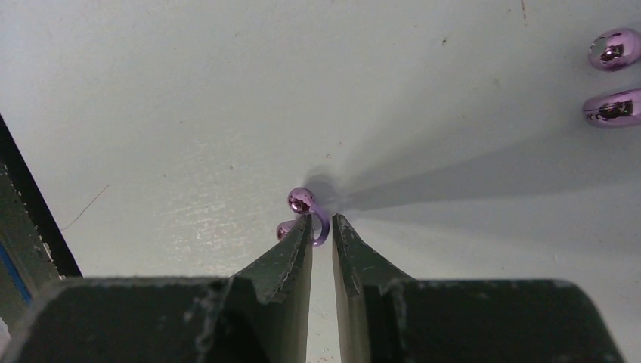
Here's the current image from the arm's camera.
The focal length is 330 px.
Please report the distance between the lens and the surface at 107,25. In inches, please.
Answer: 6.7
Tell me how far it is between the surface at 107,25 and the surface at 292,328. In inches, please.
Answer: 7.4
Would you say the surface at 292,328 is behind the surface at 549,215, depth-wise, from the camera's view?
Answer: No
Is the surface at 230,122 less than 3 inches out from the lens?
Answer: No
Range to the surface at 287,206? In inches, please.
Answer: 6.5
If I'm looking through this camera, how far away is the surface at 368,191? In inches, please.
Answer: 5.9
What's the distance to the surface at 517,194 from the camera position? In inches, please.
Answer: 5.0
